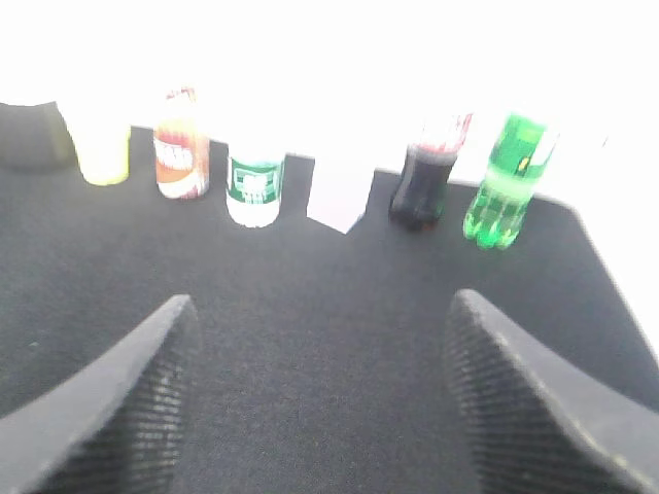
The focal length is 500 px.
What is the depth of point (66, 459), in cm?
6.5
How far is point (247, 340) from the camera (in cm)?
41.5
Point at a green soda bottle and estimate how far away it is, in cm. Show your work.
Position in the image: (520, 154)
Edge pixels: (482, 247), (534, 122)
Size in pixels = sqrt((534 - 482)**2 + (247 - 122)**2) = 135 px
Physical size ~ 15.2 cm
Distance from the camera = focal length * physical size / size in pixels = 500 * 15.2 / 135 = 56.3 cm
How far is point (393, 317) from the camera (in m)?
0.463
